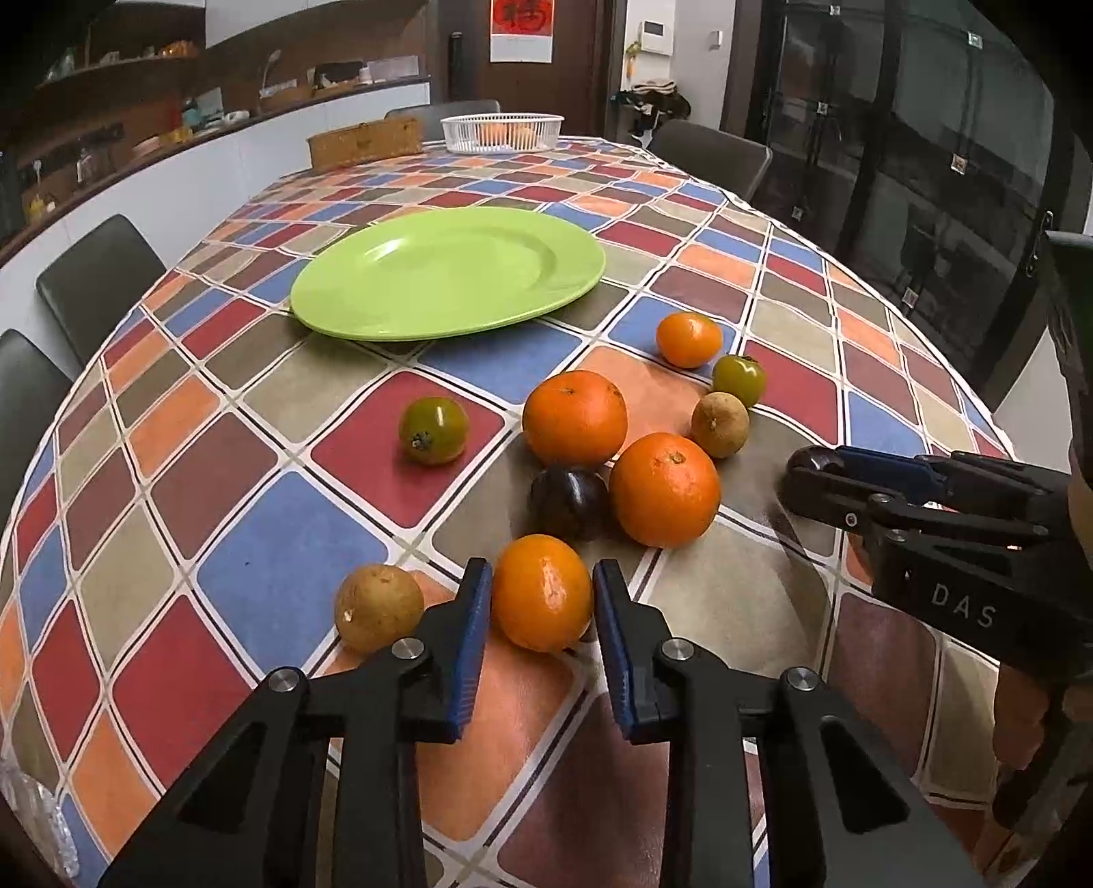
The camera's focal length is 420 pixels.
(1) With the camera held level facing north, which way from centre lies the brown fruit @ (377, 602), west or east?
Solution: west
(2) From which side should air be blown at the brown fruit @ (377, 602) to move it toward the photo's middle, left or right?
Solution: left
